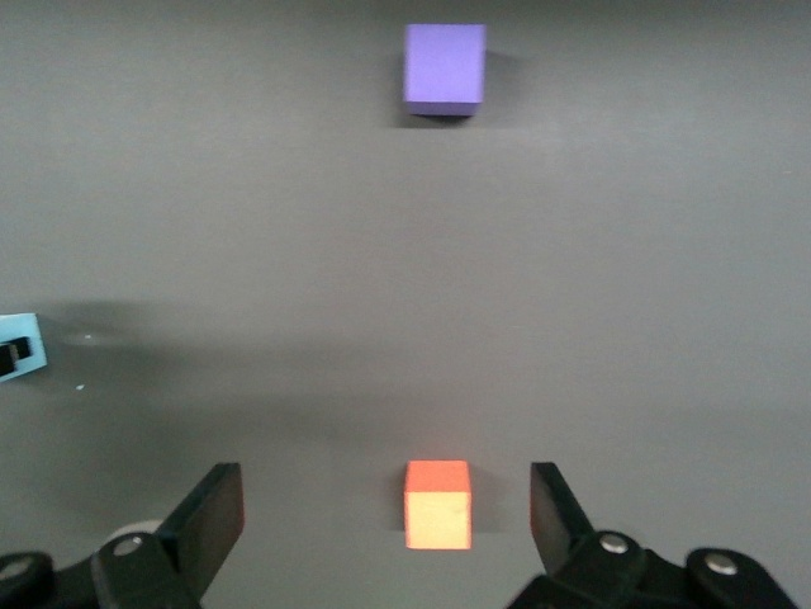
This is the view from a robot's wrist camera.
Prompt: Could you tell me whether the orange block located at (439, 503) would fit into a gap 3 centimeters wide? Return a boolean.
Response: False

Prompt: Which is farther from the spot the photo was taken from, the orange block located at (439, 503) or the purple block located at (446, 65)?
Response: orange block

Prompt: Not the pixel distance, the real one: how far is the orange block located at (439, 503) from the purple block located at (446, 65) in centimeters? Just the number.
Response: 39

